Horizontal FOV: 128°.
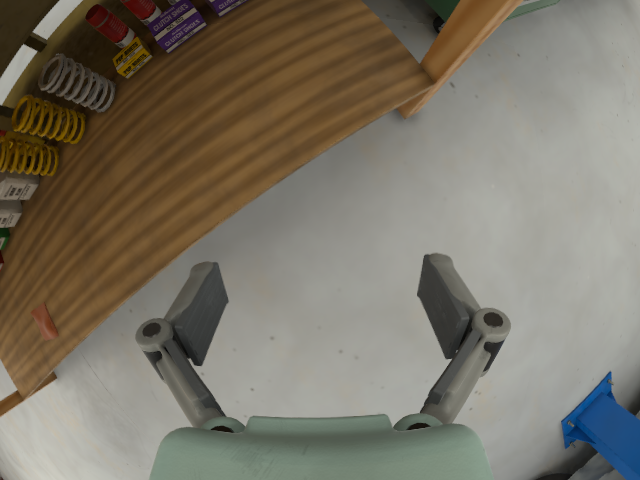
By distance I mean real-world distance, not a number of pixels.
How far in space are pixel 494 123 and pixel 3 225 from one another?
1.72m

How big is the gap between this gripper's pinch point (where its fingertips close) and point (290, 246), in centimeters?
73.3

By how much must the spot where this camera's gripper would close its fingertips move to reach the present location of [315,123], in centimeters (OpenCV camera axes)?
(-1.0, -25.7, 42.0)

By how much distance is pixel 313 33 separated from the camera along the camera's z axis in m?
0.53

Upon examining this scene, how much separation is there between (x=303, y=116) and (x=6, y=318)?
139.9cm

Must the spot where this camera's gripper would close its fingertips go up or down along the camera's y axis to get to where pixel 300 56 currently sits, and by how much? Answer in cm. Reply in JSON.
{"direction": "up", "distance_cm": 42.2}

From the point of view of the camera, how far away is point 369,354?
892 mm

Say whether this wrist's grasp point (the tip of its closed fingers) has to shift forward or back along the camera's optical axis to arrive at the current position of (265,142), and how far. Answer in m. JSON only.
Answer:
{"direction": "forward", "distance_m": 0.426}

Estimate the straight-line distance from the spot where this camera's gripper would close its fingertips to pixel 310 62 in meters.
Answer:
0.57

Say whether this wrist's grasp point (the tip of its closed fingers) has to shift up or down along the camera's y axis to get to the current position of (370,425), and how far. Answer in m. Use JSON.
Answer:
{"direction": "down", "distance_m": 0.021}

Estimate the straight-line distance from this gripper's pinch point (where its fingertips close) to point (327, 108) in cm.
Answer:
50.8

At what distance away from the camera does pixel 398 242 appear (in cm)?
85.4

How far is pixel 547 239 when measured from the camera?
840 millimetres

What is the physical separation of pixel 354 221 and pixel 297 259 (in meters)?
0.21

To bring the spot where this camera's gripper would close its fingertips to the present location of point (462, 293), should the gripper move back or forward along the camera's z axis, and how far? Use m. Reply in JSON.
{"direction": "back", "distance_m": 0.035}

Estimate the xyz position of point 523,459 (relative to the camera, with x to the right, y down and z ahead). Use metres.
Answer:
(1.109, 1.196, 0.948)

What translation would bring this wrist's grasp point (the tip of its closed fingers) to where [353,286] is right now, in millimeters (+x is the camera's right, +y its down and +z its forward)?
(102, 124, 735)

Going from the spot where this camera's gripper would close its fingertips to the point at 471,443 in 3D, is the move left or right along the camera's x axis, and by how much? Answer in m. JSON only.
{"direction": "right", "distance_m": 0.029}

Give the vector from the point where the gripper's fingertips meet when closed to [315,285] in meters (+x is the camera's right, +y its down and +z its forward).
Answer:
(-0.014, 0.121, 0.738)

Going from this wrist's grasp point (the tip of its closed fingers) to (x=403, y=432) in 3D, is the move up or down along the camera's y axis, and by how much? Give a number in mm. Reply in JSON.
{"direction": "down", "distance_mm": 21}
